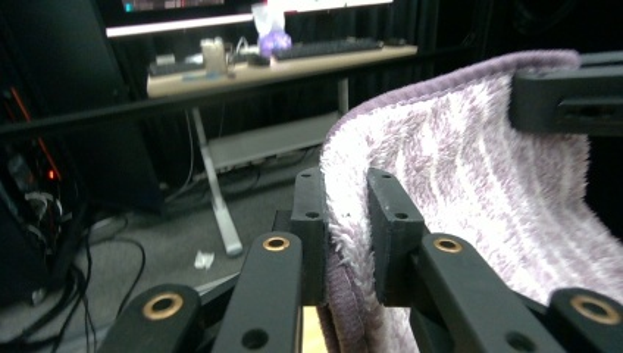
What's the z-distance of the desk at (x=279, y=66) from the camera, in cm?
I'd estimate 114.0 centimetres.
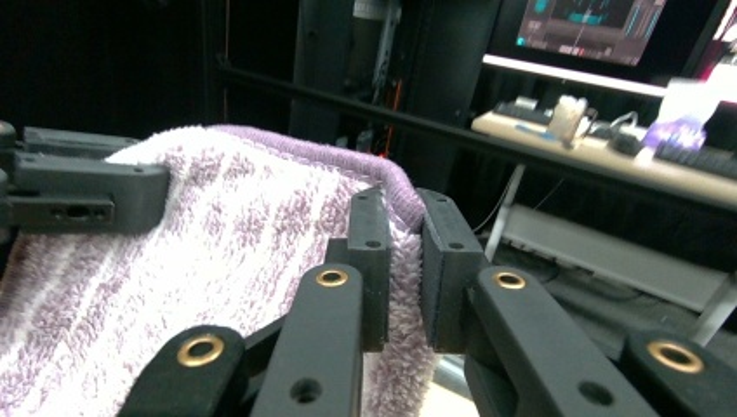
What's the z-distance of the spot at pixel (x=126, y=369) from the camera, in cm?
I'd estimate 13.0 centimetres.
